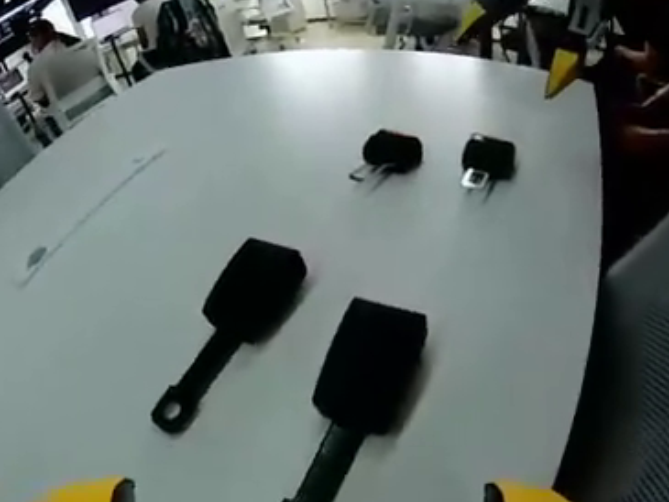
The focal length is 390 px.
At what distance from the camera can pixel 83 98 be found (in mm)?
1853

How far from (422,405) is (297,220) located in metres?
0.19

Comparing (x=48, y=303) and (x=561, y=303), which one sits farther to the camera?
(x=48, y=303)

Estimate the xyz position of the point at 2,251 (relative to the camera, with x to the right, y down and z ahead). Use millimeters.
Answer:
(-494, -16, 427)

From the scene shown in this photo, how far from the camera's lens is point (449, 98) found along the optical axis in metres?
0.48

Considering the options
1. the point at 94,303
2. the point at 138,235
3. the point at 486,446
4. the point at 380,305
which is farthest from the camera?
the point at 138,235

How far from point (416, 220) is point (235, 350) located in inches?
6.96

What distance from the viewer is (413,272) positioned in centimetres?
28.1

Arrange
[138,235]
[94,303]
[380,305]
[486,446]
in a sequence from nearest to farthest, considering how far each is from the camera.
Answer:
[486,446], [380,305], [94,303], [138,235]

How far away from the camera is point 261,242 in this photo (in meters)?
0.28

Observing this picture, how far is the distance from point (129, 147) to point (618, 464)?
2.262ft

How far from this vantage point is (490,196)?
32.7cm

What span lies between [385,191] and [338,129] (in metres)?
0.14

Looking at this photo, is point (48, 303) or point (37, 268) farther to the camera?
point (37, 268)

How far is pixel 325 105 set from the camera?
0.50 meters

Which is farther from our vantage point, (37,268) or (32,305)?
(37,268)

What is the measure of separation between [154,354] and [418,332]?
19.2 centimetres

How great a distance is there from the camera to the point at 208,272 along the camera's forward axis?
1.029 feet

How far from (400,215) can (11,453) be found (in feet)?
1.30

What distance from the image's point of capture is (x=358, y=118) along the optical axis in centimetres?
46.1

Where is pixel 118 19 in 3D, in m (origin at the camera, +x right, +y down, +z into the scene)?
(-2.052, -2.396, 2.927)

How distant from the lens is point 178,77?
2.580 feet

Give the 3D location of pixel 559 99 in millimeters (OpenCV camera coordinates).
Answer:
(321, -222, 458)
